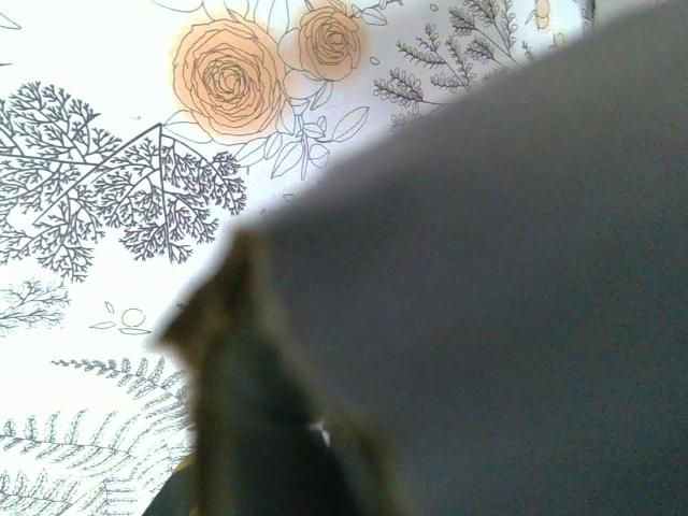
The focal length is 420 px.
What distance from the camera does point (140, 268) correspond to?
146mm

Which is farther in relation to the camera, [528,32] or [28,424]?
[528,32]

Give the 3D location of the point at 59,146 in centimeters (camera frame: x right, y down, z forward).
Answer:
(-8.8, -3.4, 12.7)

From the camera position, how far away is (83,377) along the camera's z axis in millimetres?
145

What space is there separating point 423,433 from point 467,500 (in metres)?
0.013

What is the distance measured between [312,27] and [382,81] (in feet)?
0.116

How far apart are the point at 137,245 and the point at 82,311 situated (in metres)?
0.028

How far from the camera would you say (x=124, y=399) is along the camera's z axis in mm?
153

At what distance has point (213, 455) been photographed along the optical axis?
66 millimetres

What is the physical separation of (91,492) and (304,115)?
16.3 centimetres

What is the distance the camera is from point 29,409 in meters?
0.139

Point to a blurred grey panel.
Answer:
[485,268]

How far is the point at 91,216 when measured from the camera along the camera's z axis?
0.135 meters

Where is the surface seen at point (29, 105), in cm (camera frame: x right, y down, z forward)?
(-9.3, -4.5, 12.1)

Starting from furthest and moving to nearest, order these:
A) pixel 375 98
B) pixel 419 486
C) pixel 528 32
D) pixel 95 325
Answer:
1. pixel 528 32
2. pixel 375 98
3. pixel 95 325
4. pixel 419 486

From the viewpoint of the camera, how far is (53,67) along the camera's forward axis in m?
0.122

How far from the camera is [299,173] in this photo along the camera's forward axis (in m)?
0.166

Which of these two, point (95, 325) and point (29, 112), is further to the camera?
point (95, 325)
